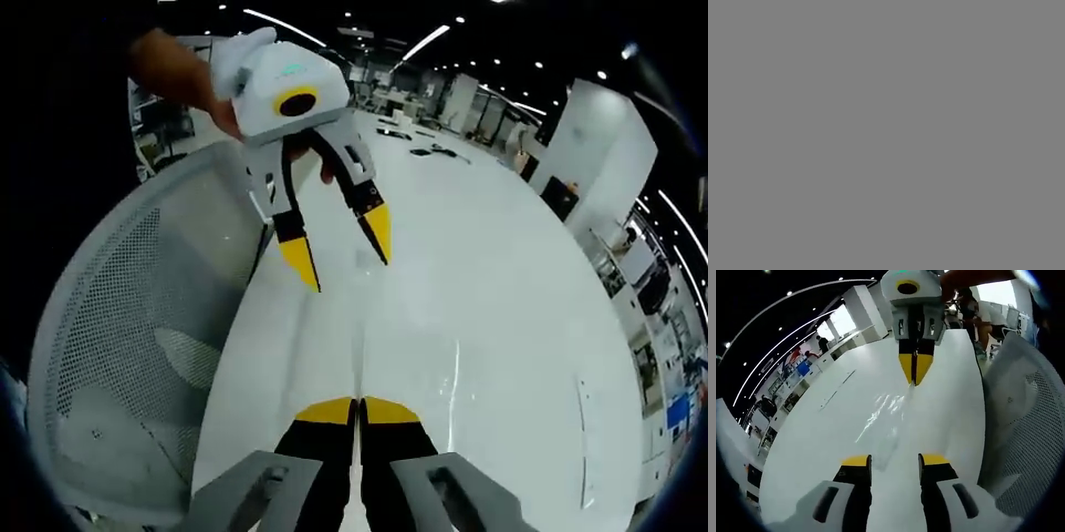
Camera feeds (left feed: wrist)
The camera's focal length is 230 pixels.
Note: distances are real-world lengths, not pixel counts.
How distant is the point at (483, 391) from the point at (211, 386)? Tell me briefly.
Answer:
My estimate is 32.0 cm.
Give the depth of the point at (166, 391) relative to the camera. Tell me briefly.
Answer:
I'd say 14.7 cm.
Are the camera and the point at (237, 386) less than 35 cm apart? Write 1 for yes and 0 for no.
Answer:
1
Depth-wise, which is further back, the point at (459, 198) or the point at (462, 120)? Tell me briefly.
Answer:
That would be the point at (462, 120).
Guess how far the point at (483, 391) is from the lens. Tell me briefly.
Answer:
About 24.3 cm from the camera.
Checking: how far is the point at (459, 198) from the point at (462, 120)? Tell me briefly.
Answer:
Best guess: 594.4 cm.
closer to camera: the point at (396, 267) or the point at (211, 386)? Tell me briefly.
Answer:
The point at (211, 386) is closer to the camera.
